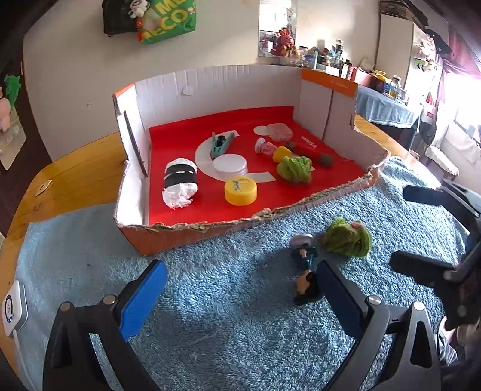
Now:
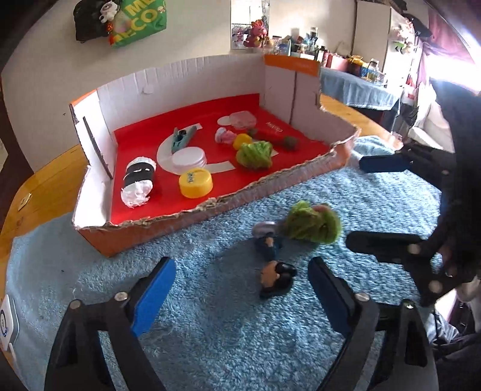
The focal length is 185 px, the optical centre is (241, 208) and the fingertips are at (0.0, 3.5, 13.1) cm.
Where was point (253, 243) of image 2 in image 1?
[290, 253]
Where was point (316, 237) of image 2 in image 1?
[350, 251]
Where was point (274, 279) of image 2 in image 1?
[305, 287]
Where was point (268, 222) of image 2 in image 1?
[307, 234]
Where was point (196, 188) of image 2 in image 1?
[241, 196]
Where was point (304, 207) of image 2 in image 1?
[343, 223]
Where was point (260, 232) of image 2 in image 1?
[297, 243]
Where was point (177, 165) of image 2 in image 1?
[218, 171]
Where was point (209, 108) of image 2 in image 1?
[246, 116]
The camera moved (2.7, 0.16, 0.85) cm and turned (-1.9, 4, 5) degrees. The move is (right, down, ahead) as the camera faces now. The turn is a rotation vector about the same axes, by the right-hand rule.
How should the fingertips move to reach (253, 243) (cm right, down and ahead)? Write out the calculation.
Same point in image 1: (290, 253)
Lens distortion: too large to triangulate
Estimated depth ≈ 13.9 cm
Right of the camera = (x - centre x) · depth / focal length = (253 - 241) · 13.9 / 185 = 0.9 cm
Down from the camera = (y - centre y) · depth / focal length = (243 - 208) · 13.9 / 185 = 2.6 cm
Offset = (right, down, depth) - fingertips = (0.9, 2.6, 13.9) - (0.0, 3.5, 13.1) = (0.9, -0.9, 0.8) cm
Between the fingers? maybe
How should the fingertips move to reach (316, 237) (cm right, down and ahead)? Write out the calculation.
Same point in image 1: (350, 251)
Lens distortion: too large to triangulate
Estimated depth ≈ 12.3 cm
Right of the camera ≈ 5.3 cm
Down from the camera ≈ 2.0 cm
Offset = (right, down, depth) - fingertips = (5.3, 2.0, 12.3) - (0.0, 3.5, 13.1) = (5.3, -1.5, -0.8) cm
Between the fingers? no
